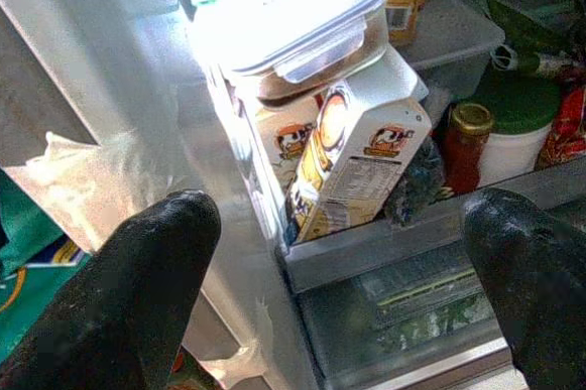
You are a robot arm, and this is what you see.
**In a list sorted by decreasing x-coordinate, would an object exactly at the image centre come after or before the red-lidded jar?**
After

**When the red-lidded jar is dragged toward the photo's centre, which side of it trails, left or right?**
Right

